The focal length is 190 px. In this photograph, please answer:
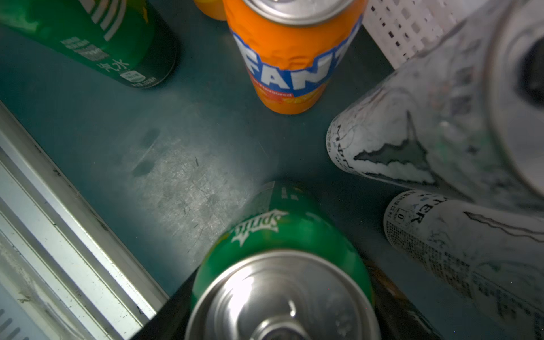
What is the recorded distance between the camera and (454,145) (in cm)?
5.0

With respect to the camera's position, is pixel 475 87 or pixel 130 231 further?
pixel 130 231

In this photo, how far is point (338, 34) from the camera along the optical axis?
0.076 m

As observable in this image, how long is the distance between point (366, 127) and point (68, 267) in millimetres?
276

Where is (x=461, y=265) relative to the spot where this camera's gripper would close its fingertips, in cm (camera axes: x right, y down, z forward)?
(9.8, -0.1, 0.7)

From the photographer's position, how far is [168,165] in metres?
0.184

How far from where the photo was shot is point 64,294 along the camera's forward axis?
0.585 feet

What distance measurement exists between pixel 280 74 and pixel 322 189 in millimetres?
120

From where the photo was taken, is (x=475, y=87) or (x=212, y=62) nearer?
(x=475, y=87)

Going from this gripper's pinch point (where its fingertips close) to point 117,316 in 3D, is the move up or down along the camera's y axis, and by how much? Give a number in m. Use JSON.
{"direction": "down", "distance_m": 0.082}

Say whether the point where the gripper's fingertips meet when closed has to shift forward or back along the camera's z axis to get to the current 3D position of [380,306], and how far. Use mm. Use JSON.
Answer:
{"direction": "back", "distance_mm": 35}

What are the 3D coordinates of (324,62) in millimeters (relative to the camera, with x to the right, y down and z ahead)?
(22, -44, 88)

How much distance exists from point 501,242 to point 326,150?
0.402 ft

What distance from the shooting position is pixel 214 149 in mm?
185

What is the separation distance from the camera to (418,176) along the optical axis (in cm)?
7.0

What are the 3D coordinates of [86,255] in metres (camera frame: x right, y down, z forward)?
(-0.181, 0.078, 0.180)

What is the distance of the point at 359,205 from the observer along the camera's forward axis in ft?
0.613

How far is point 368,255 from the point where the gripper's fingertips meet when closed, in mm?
132

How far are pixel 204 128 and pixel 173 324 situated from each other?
157 mm

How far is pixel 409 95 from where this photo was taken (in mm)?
64

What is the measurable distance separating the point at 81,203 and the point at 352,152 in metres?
0.247

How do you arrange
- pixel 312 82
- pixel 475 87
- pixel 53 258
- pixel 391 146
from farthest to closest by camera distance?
1. pixel 53 258
2. pixel 312 82
3. pixel 391 146
4. pixel 475 87

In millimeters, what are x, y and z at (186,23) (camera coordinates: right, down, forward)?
(-88, -129, 184)

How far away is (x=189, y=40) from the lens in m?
0.184

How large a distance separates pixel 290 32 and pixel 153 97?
167 millimetres

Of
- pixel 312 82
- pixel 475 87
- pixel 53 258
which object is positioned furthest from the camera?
pixel 53 258
